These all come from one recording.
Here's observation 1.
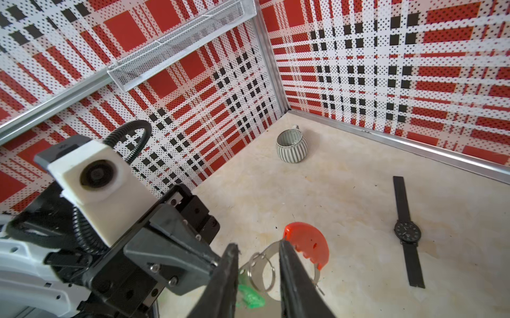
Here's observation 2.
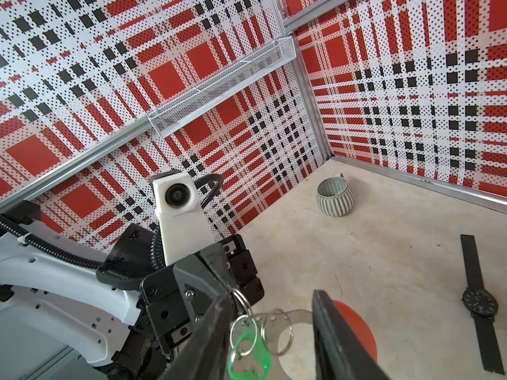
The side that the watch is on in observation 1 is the right.
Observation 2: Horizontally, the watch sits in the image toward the right.
